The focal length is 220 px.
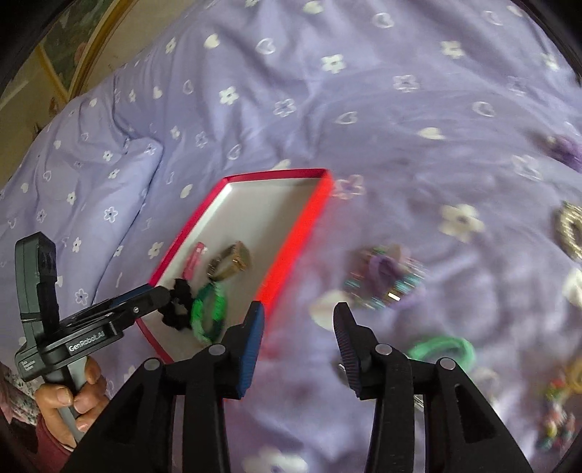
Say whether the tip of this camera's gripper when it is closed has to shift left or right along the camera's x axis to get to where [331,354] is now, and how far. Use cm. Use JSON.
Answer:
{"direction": "right", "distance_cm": 2.6}

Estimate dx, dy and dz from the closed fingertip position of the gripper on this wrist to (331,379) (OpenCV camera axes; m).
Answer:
(0.025, 0.059, 0.014)

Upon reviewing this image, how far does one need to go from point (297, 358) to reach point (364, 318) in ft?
0.203

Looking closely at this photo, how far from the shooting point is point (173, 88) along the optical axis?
41.0 cm

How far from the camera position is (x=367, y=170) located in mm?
260

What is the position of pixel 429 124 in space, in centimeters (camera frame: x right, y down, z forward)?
(19.2, -18.1, 24.3)

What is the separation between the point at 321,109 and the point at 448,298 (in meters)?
0.378

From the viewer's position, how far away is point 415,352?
0.125 metres

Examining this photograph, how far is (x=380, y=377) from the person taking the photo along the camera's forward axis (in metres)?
0.067

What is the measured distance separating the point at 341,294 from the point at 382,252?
51 millimetres

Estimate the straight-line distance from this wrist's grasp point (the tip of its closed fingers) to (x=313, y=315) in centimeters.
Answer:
6.1

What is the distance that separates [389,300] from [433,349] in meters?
0.051

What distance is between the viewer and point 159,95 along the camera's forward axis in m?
0.435

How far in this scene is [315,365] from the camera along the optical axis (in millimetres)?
155

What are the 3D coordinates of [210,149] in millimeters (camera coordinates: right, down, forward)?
(-207, -243, 476)

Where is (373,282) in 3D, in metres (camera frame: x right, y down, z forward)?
(0.062, 0.027, 0.172)

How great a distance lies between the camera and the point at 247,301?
0.750 ft

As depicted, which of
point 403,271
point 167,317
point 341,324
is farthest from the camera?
point 167,317

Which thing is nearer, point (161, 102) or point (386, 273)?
point (386, 273)

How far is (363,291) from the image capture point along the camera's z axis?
177 mm

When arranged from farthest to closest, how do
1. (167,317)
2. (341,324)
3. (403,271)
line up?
(167,317) > (403,271) > (341,324)

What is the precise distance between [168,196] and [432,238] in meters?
0.564

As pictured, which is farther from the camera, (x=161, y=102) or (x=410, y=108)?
(x=161, y=102)

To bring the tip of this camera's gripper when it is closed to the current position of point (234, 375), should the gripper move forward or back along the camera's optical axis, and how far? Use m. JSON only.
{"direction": "back", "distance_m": 0.060}

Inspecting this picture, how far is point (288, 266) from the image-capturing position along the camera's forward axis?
22.4cm

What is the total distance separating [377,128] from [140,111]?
2.341ft
